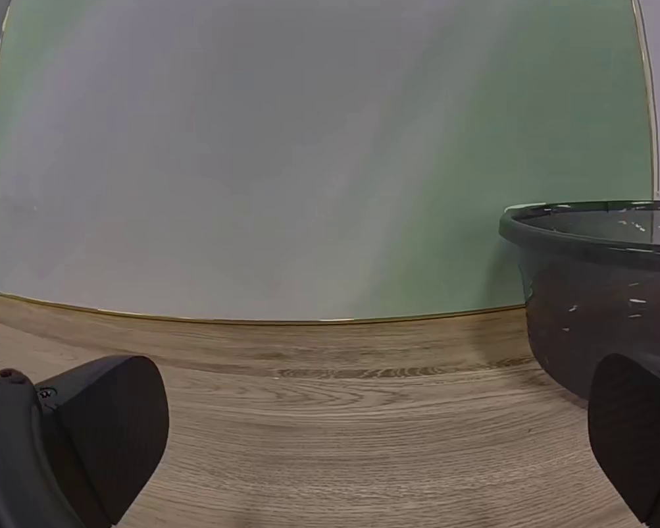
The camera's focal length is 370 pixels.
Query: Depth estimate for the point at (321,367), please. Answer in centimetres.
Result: Around 39.1 centimetres
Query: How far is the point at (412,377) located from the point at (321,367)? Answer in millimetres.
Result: Around 94 millimetres
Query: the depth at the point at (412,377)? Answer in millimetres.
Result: Around 360 millimetres
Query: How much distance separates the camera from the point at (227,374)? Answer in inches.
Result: Around 14.7 inches
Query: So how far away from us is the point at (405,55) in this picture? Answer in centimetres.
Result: Around 43.0 centimetres
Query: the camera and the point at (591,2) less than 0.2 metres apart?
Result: No
